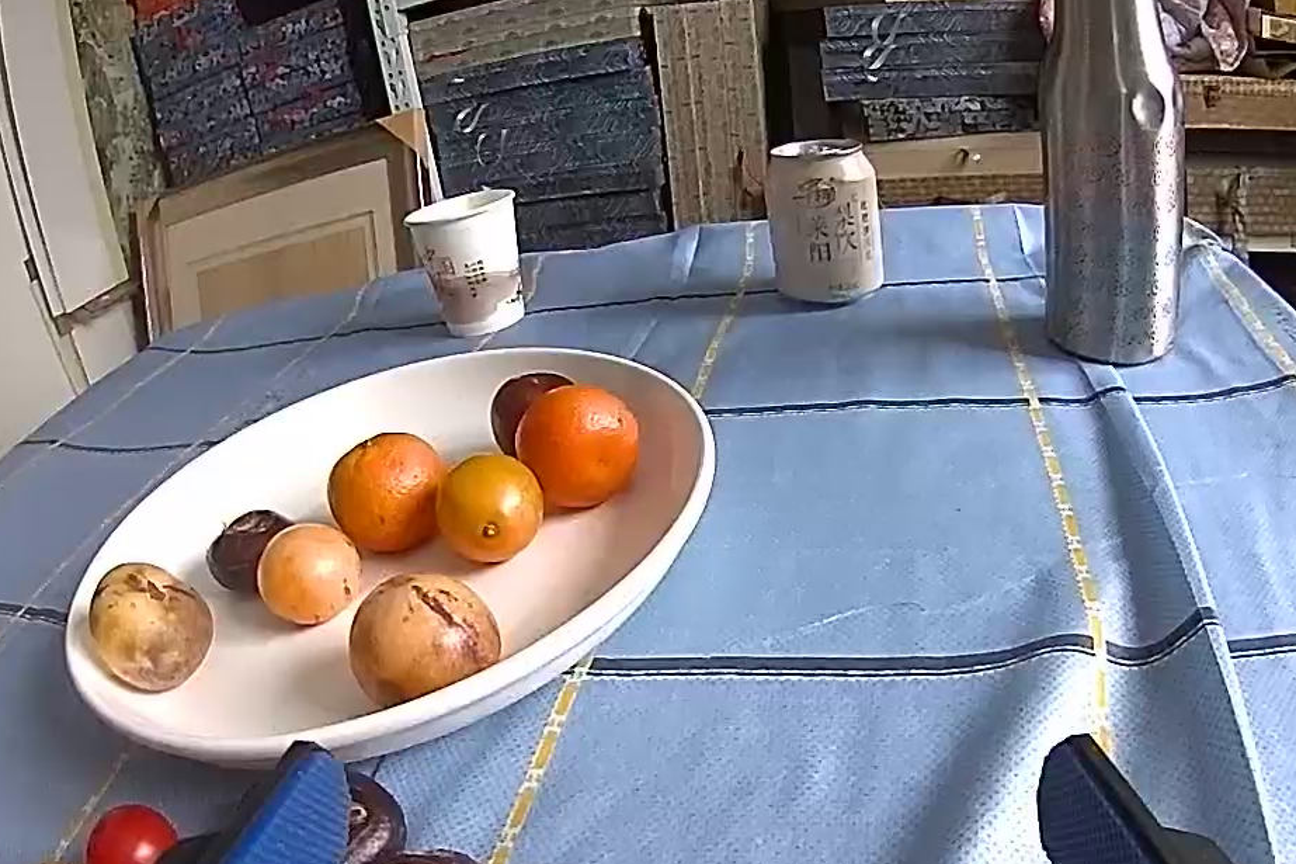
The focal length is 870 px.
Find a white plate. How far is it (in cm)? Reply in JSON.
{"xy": [273, 684], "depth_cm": 26.0}
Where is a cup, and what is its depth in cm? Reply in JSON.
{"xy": [468, 240], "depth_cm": 50.9}
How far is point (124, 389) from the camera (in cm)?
58.7
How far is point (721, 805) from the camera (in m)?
0.21
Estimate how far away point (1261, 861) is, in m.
0.15
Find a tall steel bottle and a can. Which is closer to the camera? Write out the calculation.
Tall steel bottle: at (1108, 69), depth ≈ 32.1 cm
Can: at (819, 183), depth ≈ 45.0 cm
Depths: 32.1 < 45.0
Closer: tall steel bottle
